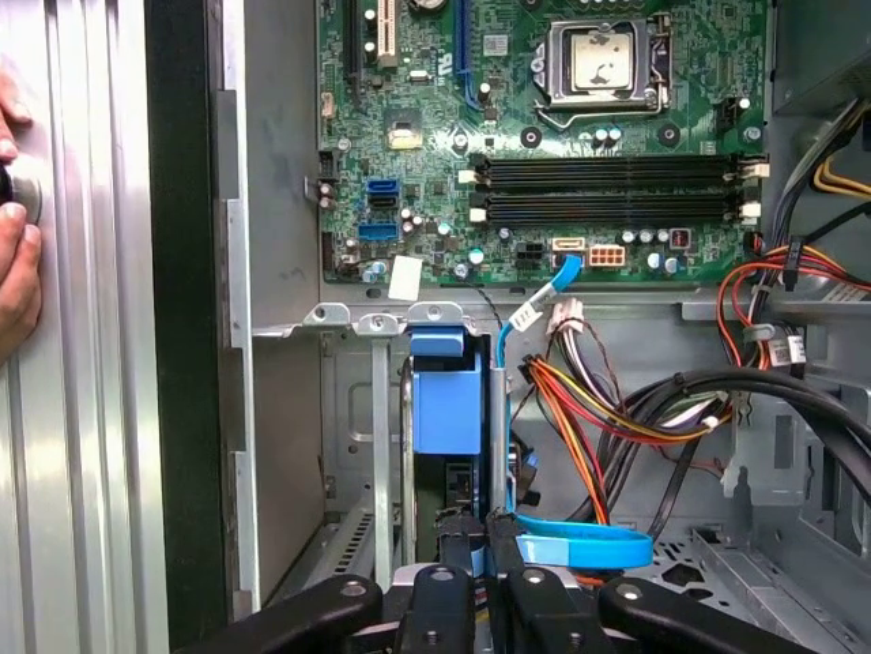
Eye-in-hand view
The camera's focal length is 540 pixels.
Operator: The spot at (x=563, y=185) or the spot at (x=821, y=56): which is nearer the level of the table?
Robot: It's the spot at (x=563, y=185).
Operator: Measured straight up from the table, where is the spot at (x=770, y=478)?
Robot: Its height is 5.5 centimetres.
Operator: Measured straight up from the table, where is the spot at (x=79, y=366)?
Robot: It's 0.0 centimetres up.
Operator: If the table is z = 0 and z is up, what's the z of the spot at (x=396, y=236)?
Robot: It's 1.8 centimetres up.
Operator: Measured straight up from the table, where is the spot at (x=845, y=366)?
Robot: It's 8.0 centimetres up.
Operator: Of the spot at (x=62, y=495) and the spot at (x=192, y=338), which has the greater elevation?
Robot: It's the spot at (x=192, y=338).
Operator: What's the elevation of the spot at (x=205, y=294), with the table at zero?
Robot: Its height is 17.4 centimetres.
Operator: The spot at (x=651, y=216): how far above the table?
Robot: Its height is 1.7 centimetres.
